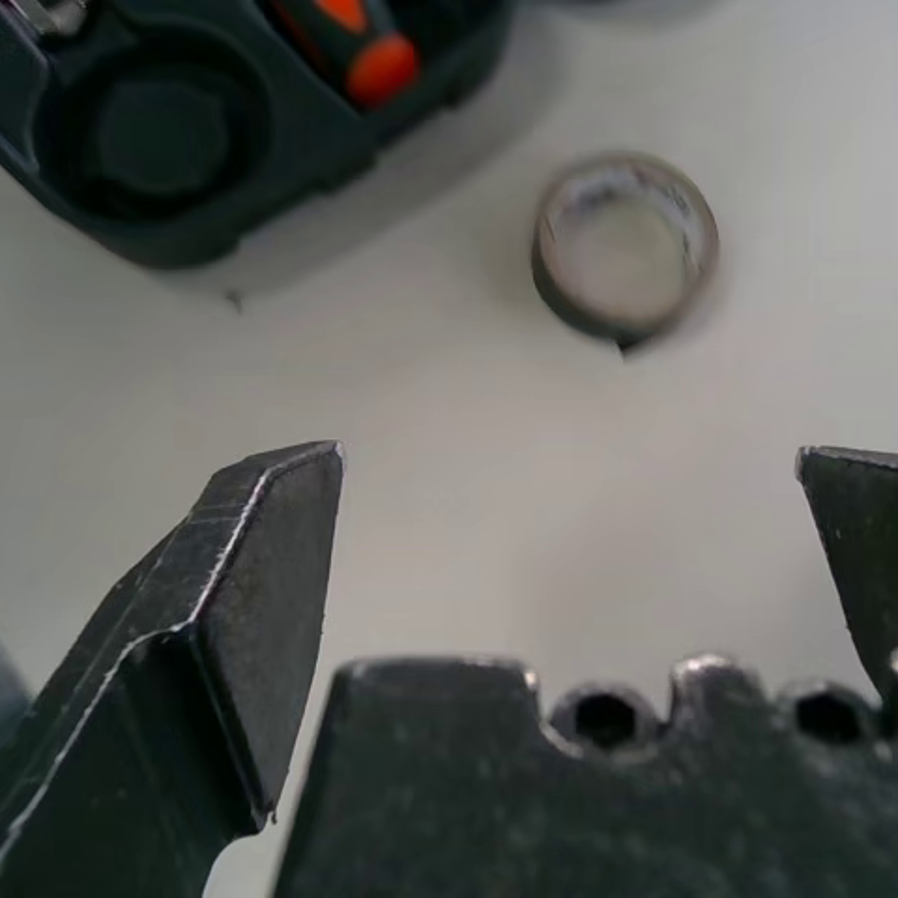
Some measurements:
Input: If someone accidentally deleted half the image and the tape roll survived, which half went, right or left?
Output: Left
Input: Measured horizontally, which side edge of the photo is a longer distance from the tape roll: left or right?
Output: Left
